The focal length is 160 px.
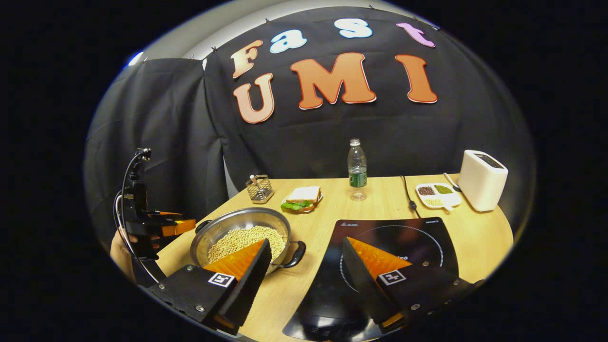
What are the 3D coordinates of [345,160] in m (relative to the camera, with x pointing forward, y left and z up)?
(0.690, -0.203, 0.131)

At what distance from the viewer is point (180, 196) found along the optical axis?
0.872 meters

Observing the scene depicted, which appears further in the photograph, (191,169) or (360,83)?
(191,169)

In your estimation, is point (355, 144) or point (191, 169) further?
point (191, 169)

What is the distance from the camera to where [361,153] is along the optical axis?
424 mm

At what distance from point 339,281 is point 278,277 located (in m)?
0.135

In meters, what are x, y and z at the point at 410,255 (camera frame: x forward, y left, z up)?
(0.195, -0.188, -0.137)

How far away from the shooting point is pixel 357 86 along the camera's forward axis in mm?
476

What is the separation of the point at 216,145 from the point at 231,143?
14.4 centimetres

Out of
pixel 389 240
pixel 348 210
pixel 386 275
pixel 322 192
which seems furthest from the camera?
pixel 322 192

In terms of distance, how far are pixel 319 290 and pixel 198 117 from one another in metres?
1.163

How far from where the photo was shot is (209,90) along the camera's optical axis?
700 mm

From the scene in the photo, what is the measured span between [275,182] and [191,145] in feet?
2.194

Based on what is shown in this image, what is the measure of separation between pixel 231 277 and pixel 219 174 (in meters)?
1.130

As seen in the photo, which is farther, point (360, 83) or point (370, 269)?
point (360, 83)

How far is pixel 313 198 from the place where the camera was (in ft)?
1.671

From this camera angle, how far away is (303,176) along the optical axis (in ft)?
2.762

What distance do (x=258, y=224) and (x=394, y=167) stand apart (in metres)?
0.603

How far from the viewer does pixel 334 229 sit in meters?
0.342

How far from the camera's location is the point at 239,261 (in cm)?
9.0

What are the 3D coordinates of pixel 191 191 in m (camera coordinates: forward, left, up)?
(0.947, 0.811, -0.049)

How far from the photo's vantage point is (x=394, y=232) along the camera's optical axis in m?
0.267

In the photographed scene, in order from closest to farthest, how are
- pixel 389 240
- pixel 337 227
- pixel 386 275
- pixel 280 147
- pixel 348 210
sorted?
pixel 386 275, pixel 389 240, pixel 337 227, pixel 348 210, pixel 280 147
